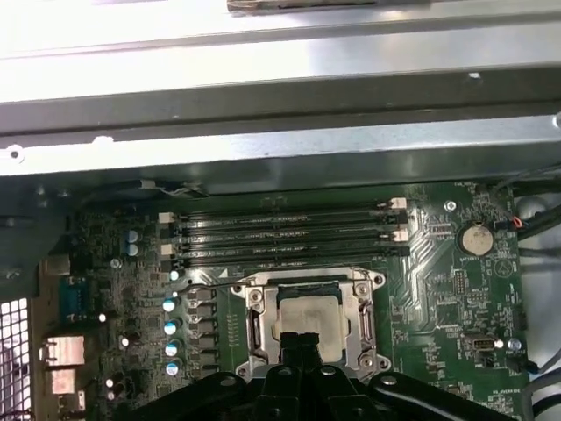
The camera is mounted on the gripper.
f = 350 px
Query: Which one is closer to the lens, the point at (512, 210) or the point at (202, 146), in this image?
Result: The point at (202, 146) is nearer the lens.
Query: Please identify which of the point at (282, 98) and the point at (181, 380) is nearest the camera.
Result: The point at (282, 98) is nearer.
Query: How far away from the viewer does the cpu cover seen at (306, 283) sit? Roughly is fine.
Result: The camera is 226 millimetres from the cpu cover seen at (306, 283).
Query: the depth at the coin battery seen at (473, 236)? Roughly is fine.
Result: 226 millimetres or so.
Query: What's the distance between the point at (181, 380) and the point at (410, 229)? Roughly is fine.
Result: Around 183 millimetres.
